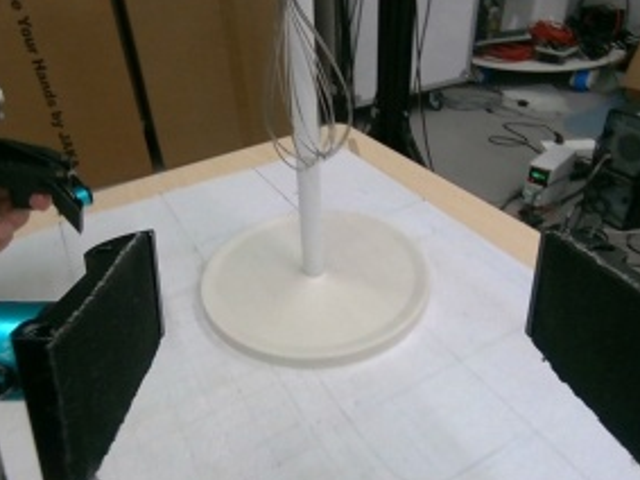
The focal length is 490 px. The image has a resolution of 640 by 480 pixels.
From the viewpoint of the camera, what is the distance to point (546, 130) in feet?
7.42

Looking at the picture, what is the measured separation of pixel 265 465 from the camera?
31.2 cm

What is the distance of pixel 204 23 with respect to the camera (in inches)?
75.90

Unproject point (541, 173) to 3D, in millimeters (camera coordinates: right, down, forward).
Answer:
(730, -221, 1662)

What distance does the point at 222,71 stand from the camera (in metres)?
2.05

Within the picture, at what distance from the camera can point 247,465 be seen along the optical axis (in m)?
0.31

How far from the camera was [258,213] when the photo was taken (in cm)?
56.7

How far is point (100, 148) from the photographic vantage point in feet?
6.53

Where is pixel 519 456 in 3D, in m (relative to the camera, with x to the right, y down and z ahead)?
(0.124, 0.135, 0.312)

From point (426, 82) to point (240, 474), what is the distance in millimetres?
2445

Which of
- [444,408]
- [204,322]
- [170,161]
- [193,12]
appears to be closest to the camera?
[444,408]

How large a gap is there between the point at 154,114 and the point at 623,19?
2.63m

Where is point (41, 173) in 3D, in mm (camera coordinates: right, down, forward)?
(-214, -51, 365)

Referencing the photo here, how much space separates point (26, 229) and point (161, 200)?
163 mm

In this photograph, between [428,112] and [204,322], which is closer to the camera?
[204,322]

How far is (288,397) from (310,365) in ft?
0.10

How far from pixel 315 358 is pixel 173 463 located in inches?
4.81

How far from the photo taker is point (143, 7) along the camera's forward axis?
5.894 ft

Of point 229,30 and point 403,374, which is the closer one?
point 403,374

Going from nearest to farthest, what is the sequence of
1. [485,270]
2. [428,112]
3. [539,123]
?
1. [485,270]
2. [539,123]
3. [428,112]

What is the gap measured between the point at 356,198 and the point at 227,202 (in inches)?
6.12

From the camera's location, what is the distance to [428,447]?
319 millimetres

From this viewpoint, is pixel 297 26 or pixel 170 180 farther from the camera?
pixel 170 180
